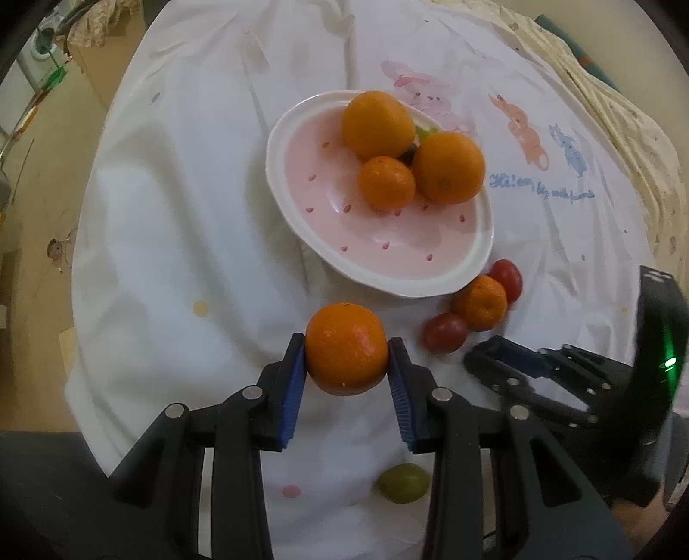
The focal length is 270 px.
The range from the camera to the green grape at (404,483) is 12.6cm.
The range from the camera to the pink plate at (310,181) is 19.1cm.
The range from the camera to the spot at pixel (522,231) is 23.1cm.
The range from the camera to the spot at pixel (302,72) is 21.2cm.
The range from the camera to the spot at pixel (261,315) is 15.3cm.
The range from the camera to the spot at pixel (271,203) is 17.2cm.
